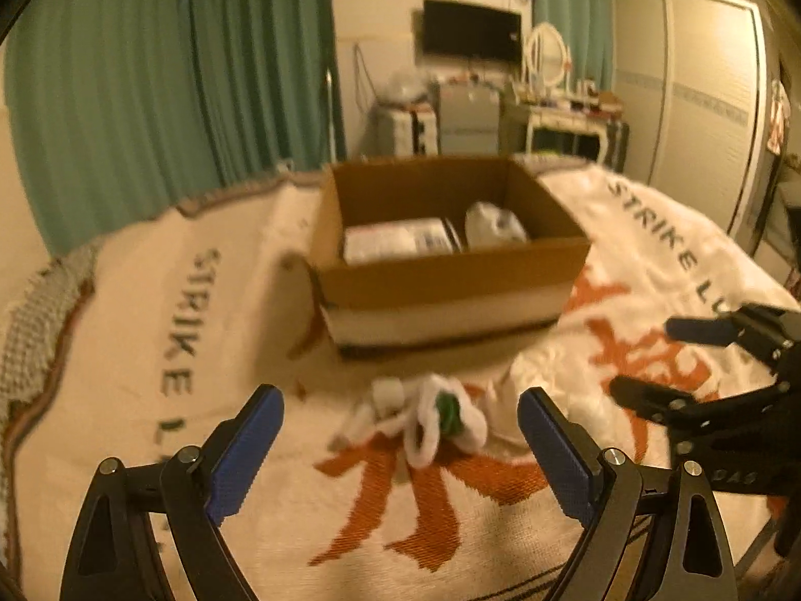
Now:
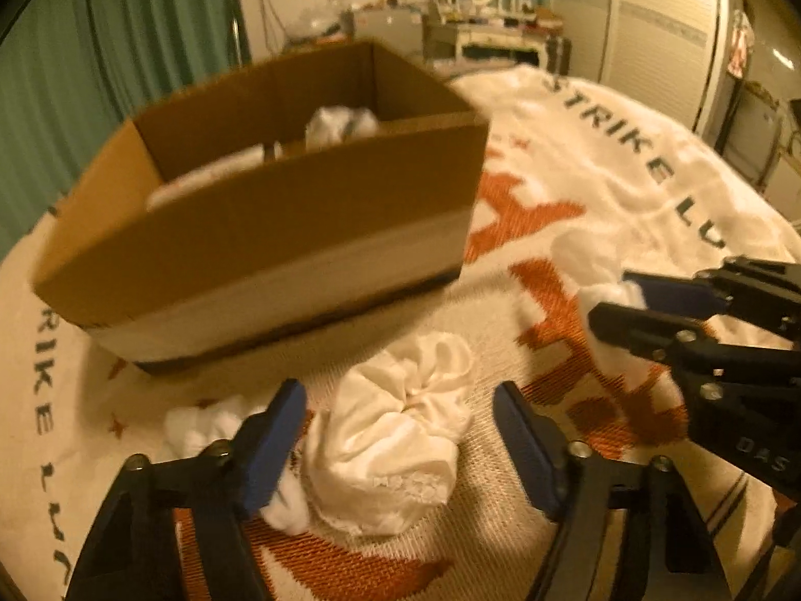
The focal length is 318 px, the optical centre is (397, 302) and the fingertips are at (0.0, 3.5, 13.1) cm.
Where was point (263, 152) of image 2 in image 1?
[444, 226]
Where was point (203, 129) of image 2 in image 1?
[387, 194]
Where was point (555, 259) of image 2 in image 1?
[610, 319]
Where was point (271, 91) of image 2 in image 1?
[437, 179]
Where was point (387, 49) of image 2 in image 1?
[521, 168]
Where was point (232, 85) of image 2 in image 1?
[413, 168]
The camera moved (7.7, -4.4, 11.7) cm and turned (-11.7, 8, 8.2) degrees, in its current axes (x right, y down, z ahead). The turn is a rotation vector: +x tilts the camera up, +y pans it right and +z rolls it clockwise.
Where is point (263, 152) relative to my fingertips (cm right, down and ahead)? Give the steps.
Match in image 1: (444, 226)
Lens distortion: too large to triangulate
Depth by eye ≈ 18.4 cm
Right of the camera ≈ -9.1 cm
Down from the camera ≈ -10.2 cm
From the fingertips = (right, down, depth) − fingertips = (-9.1, -10.2, 18.4) − (0.0, 3.5, 13.1) = (-9.1, -13.7, 5.3) cm
Is that point where the fingertips would close? no
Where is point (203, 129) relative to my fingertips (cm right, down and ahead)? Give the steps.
Match in image 1: (387, 194)
Lens distortion: too large to triangulate
Depth by eye ≈ 19.8 cm
Right of the camera ≈ -16.1 cm
Down from the camera ≈ -14.3 cm
From the fingertips = (right, down, depth) − fingertips = (-16.1, -14.3, 19.8) − (0.0, 3.5, 13.1) = (-16.1, -17.8, 6.7) cm
Is that point where the fingertips would close? no
